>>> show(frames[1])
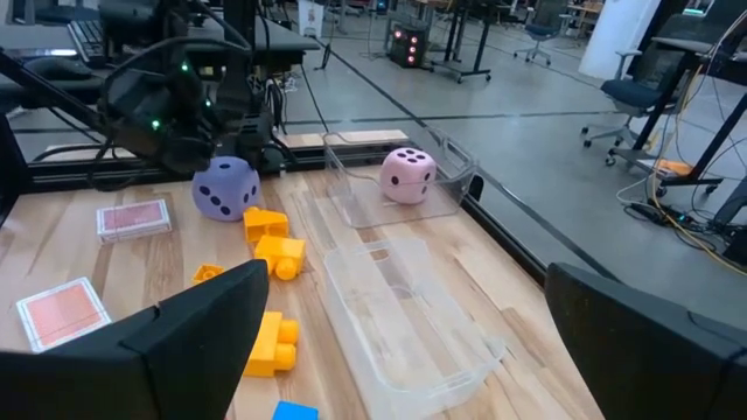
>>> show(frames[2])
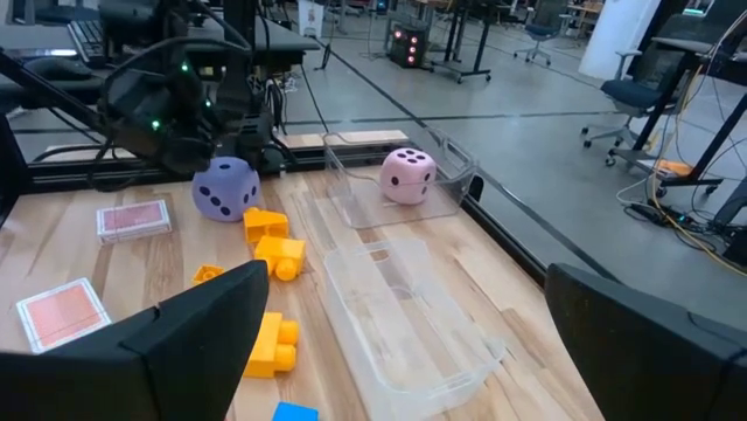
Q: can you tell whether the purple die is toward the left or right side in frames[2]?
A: Left.
